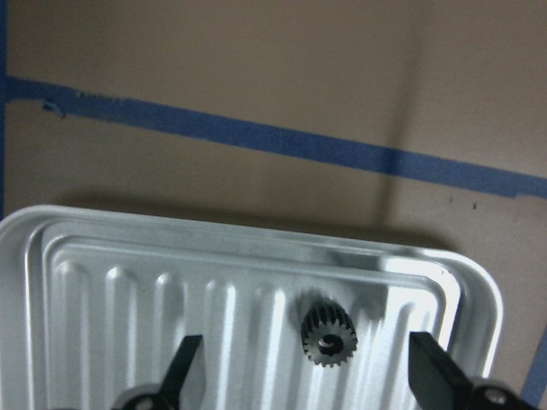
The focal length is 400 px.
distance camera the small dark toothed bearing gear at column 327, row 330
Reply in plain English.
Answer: Along the camera's viewing axis, the small dark toothed bearing gear at column 327, row 330 is 15.4 centimetres out.
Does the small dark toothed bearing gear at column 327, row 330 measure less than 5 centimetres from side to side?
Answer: yes
